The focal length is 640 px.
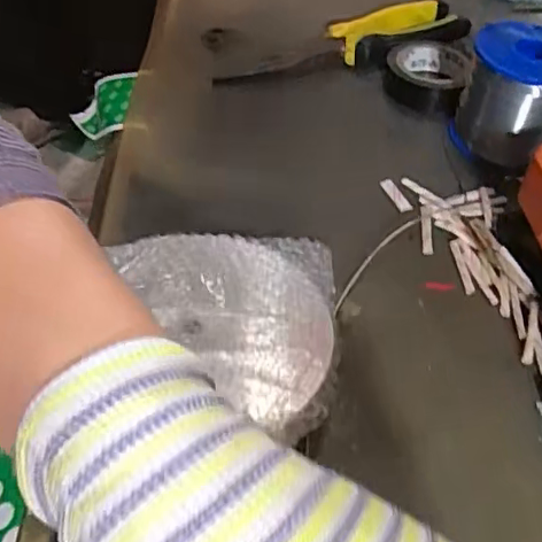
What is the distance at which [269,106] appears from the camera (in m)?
0.421

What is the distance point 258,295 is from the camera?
284mm

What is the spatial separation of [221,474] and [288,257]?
184 mm

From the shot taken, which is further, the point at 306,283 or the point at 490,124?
the point at 490,124

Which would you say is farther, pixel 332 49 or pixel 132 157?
pixel 332 49

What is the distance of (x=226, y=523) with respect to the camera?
125 mm

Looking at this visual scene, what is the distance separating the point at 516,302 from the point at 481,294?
17 millimetres

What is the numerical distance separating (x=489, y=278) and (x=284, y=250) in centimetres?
10.6

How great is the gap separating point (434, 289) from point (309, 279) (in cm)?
6.8

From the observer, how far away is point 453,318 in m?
0.310

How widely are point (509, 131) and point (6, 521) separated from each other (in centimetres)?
32.0

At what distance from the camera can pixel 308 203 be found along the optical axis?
1.142ft

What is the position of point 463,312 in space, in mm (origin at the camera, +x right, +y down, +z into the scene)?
(95, 20, 312)

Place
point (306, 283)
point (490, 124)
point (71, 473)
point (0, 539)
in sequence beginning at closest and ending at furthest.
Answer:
point (71, 473)
point (0, 539)
point (306, 283)
point (490, 124)

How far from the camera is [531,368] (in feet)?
0.949

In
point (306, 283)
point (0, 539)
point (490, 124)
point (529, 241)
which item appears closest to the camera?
point (0, 539)

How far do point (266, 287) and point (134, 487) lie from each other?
165 millimetres

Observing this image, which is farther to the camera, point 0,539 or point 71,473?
point 0,539

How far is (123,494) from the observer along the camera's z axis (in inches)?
5.11

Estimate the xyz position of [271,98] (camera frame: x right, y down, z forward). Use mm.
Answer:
(1, -114, 418)

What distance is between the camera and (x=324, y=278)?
11.97 inches

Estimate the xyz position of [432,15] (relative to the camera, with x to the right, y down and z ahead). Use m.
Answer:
(0.124, -0.196, 0.477)

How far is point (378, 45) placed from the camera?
1.452ft
